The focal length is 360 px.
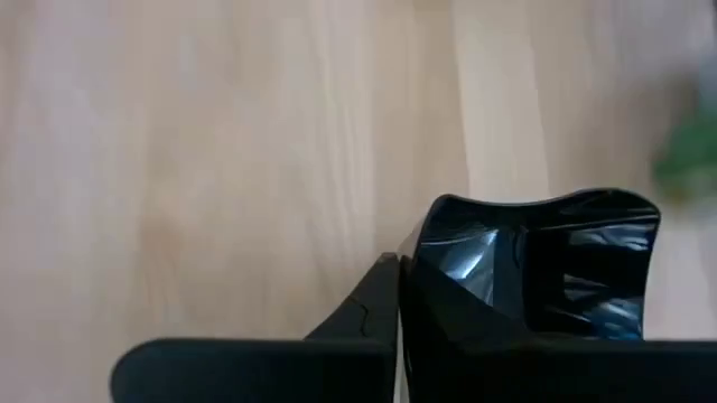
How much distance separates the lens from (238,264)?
14.3cm

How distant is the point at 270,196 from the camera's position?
0.498 feet

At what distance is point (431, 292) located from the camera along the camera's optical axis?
0.251 feet

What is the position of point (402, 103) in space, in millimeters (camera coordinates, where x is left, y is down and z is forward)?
(-21, -49, 177)

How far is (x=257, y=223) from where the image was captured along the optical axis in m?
0.148

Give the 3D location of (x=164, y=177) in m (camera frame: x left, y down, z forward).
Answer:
(0.077, -0.011, 0.143)

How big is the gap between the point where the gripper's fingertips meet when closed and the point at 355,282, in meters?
0.048

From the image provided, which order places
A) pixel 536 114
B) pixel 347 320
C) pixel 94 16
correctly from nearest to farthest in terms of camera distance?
pixel 347 320 < pixel 94 16 < pixel 536 114

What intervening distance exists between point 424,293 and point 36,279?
0.443 feet

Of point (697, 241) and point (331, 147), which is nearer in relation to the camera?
point (331, 147)

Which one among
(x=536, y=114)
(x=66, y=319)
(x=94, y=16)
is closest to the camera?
(x=66, y=319)

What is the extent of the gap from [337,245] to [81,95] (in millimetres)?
117

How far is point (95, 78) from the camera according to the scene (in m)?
0.144

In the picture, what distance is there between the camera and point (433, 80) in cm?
18.5

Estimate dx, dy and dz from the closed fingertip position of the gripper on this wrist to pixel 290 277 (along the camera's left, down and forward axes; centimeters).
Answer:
(3.9, 1.1, 3.8)

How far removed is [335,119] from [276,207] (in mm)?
49

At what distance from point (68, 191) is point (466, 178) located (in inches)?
6.54

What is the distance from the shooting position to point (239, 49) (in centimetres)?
16.2

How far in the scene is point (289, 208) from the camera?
15.3 cm

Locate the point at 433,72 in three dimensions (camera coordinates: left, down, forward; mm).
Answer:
(-37, -68, 186)

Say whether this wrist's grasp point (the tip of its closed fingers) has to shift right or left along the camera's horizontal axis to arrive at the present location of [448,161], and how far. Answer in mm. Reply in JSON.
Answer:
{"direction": "right", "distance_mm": 33}

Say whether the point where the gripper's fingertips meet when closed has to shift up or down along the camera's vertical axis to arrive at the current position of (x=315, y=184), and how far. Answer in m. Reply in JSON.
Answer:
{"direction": "up", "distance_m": 0.027}

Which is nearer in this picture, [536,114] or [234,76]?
[234,76]

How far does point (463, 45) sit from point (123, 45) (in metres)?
0.161

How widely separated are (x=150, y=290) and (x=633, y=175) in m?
0.250

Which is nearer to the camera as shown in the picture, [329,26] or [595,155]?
[329,26]

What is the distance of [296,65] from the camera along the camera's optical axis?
16.7cm
